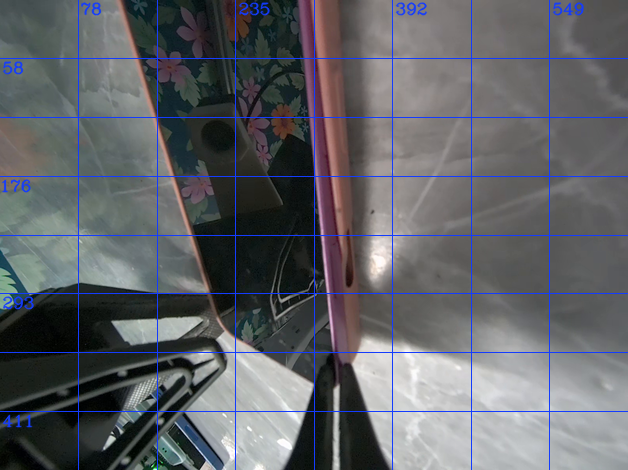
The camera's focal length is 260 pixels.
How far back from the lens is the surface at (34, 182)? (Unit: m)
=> 0.221
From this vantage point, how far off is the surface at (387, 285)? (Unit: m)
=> 0.087
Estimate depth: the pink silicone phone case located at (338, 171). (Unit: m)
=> 0.069
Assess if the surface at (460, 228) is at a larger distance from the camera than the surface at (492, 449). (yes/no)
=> No.
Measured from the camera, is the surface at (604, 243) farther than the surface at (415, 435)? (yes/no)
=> No.
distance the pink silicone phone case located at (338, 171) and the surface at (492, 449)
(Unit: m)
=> 0.108
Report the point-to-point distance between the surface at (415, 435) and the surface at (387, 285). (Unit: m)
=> 0.071
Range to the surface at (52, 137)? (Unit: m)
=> 0.173
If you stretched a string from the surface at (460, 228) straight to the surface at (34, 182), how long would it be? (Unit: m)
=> 0.299
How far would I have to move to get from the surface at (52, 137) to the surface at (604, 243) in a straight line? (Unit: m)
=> 0.259
